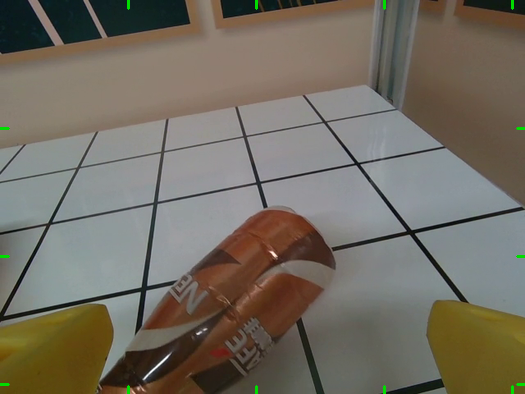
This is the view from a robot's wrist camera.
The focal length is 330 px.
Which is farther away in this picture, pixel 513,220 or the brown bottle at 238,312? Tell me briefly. Pixel 513,220.
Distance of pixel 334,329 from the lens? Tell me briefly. Looks like 18.8 centimetres.
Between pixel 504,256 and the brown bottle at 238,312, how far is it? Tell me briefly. About 18.6 centimetres.
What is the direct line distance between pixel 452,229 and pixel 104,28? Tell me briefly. Around 43.9 centimetres, point to point.
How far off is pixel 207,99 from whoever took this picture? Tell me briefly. 46.8 centimetres or so.
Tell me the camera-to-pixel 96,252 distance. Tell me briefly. Close to 26.2 centimetres.
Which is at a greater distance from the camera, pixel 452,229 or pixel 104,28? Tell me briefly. I think pixel 104,28.
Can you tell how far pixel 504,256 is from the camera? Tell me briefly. It's about 21.5 centimetres away.
